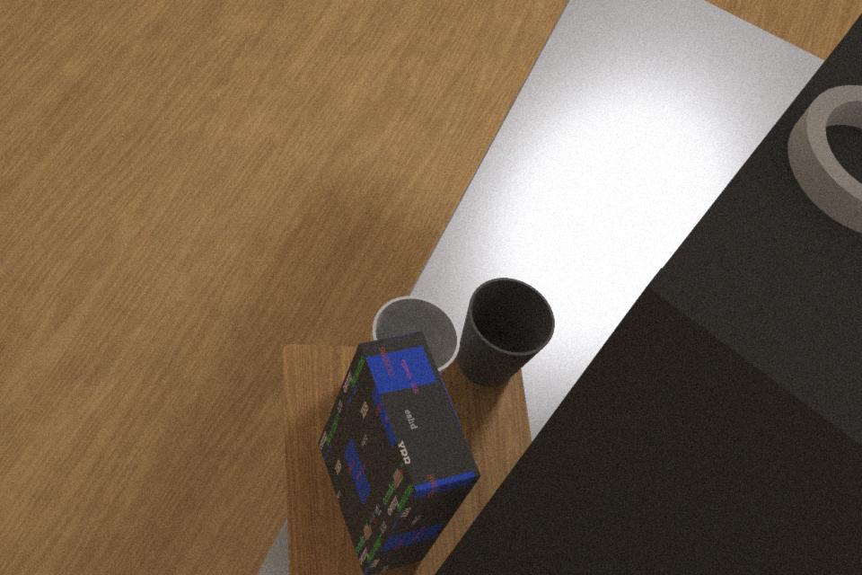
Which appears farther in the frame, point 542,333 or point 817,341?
point 542,333

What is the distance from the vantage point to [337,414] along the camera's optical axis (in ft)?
3.850

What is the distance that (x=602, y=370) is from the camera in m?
0.775

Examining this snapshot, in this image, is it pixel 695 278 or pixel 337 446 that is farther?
pixel 337 446

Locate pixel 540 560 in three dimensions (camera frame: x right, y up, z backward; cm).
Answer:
(8.5, -20.9, -96.4)

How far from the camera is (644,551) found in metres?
0.872

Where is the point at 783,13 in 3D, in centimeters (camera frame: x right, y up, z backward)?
(82.0, 63.6, -291.9)

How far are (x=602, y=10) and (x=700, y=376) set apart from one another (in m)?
1.066

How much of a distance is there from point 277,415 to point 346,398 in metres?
0.925

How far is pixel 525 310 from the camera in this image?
131.7 centimetres

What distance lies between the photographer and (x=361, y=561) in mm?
1184

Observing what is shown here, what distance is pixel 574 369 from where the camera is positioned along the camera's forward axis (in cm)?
137.3

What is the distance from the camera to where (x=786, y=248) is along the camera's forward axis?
746 millimetres

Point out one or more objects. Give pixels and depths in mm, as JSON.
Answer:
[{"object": "box", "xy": [396, 453], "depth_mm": 1045}]

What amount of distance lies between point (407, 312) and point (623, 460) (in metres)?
0.478

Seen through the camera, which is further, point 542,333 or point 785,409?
point 542,333

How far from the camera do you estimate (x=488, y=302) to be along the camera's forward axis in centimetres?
131.6

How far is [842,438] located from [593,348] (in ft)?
2.326
